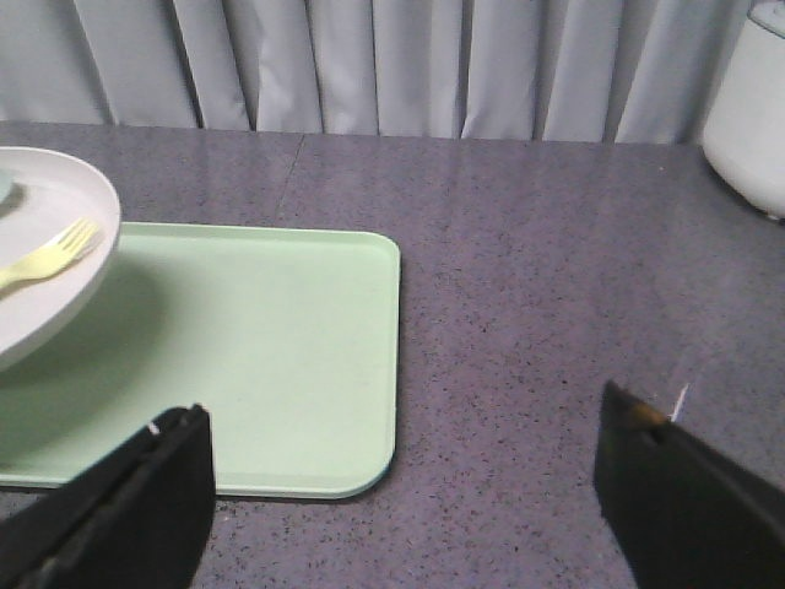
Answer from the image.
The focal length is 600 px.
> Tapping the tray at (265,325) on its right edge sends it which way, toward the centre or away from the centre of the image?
away from the centre
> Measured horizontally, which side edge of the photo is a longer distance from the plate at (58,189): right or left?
right
